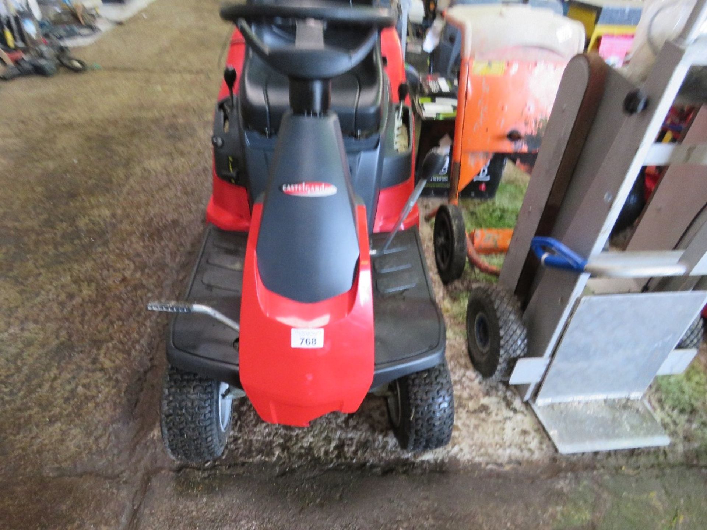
I'm curious how long the black plastic panel at 390,307 is. Give it in metres. Digits only.
0.75
How long is the black seat in actual size, in metres? Digits only.
0.46
